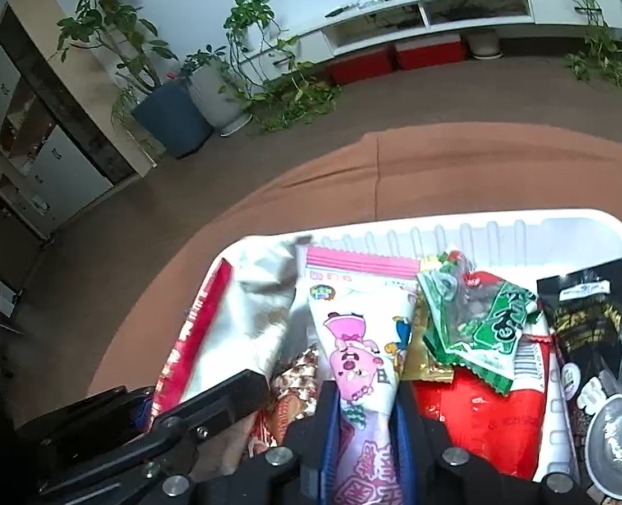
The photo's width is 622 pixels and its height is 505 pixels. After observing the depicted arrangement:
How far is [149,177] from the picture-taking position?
2.618 metres

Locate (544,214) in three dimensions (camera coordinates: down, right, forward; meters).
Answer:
(-0.025, 0.123, 0.155)

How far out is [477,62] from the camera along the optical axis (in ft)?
4.600

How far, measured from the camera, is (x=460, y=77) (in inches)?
53.26

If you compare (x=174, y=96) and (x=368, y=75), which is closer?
(x=368, y=75)

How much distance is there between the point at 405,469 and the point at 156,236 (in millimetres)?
1904

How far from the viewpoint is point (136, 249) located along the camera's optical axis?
71.70 inches

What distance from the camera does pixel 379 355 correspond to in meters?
0.107

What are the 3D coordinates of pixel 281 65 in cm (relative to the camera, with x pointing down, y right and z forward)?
(-102.8, -19.3, 168.9)

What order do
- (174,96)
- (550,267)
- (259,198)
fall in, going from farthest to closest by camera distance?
1. (174,96)
2. (259,198)
3. (550,267)

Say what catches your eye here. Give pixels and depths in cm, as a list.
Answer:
- pink packet [358,341]: 11.3 cm
- red packet [482,421]: 10.7 cm

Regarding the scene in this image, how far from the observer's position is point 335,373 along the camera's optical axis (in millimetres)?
105

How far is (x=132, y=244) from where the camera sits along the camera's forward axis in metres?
1.912

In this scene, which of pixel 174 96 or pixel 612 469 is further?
pixel 174 96

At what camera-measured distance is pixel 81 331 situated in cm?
167.0

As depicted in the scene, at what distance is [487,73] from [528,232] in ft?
5.090

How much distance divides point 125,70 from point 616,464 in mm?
2861

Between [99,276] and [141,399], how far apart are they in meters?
2.227
